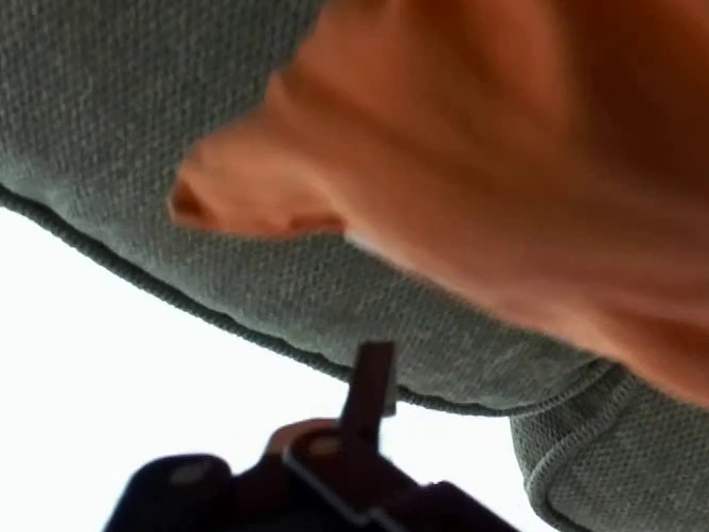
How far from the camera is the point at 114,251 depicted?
29.8 centimetres

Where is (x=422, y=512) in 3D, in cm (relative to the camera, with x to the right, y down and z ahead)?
(0.8, 2.9, 9.3)

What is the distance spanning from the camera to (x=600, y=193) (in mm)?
135

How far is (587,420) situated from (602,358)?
0.031 meters

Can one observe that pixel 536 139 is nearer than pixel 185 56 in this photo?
Yes

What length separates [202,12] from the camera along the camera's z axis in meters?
0.213

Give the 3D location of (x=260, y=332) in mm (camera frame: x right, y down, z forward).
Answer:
(-36, 26, 312)

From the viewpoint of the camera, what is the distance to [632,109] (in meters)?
0.131

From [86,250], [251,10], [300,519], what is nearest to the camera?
[300,519]

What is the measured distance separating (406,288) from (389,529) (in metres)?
0.188

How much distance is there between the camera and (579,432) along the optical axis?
33.2 cm

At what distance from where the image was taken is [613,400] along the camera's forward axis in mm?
317

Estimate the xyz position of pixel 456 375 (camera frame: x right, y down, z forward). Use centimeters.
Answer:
(4.2, 4.5, 31.7)

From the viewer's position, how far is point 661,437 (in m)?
0.313

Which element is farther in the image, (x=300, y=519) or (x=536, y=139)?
(x=536, y=139)

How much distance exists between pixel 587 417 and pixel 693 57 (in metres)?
0.228

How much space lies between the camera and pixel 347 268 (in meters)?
0.271

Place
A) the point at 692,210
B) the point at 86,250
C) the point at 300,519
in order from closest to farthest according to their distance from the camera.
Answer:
the point at 300,519, the point at 692,210, the point at 86,250

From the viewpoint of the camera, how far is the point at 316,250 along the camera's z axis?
266 millimetres

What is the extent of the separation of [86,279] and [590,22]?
311 millimetres

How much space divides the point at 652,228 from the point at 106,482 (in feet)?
1.486

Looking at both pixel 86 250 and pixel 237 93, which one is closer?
pixel 237 93
